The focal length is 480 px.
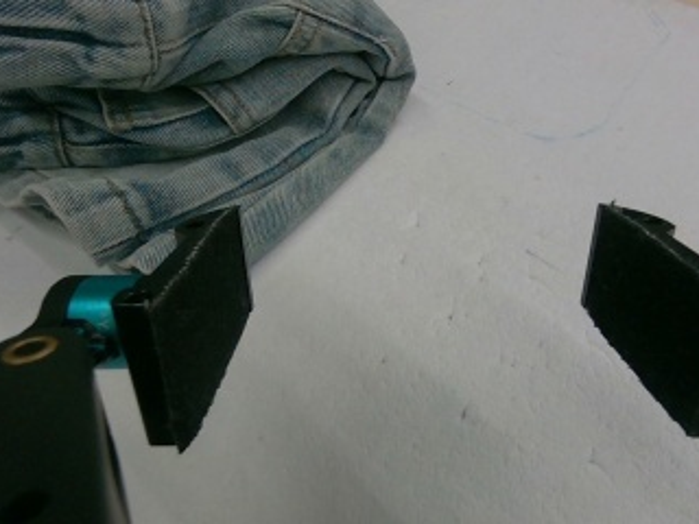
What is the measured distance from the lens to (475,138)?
0.710ft

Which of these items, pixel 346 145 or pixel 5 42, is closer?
pixel 5 42

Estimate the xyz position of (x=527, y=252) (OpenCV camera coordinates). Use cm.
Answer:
(6.8, -0.4, 17.7)

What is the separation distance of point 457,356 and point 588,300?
53 millimetres

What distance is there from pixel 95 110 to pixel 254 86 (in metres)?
0.056

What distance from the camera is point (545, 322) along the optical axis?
0.520ft

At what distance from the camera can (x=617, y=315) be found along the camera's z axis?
0.313 feet

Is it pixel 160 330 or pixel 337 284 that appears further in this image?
pixel 337 284

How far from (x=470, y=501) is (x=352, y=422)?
3.9 cm

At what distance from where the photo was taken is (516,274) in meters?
0.171

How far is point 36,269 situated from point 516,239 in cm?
17.5

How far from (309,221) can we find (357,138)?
4.6cm

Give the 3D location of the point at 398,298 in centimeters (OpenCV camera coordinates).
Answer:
(1.7, 1.3, 16.5)

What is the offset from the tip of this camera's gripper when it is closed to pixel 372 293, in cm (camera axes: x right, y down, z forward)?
(-0.8, 0.5, 5.4)

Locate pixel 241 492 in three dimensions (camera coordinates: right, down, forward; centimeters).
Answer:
(-2.9, 6.1, 12.8)

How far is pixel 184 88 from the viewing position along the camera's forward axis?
0.598 ft

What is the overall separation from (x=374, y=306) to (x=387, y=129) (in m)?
0.093

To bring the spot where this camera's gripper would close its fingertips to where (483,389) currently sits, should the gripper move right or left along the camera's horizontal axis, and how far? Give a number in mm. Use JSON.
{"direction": "right", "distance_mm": 26}

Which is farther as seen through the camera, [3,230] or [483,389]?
[3,230]

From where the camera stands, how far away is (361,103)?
21.2 centimetres

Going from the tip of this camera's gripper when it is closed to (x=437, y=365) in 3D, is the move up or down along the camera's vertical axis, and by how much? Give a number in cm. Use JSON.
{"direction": "down", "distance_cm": 2.7}

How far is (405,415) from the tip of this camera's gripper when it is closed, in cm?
4.8

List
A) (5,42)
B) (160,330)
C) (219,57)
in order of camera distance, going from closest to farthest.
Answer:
1. (160,330)
2. (5,42)
3. (219,57)

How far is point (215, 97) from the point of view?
17.9 centimetres

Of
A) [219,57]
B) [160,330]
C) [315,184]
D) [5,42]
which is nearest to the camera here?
[160,330]

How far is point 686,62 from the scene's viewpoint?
26.0cm

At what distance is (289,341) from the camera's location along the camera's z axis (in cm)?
15.5
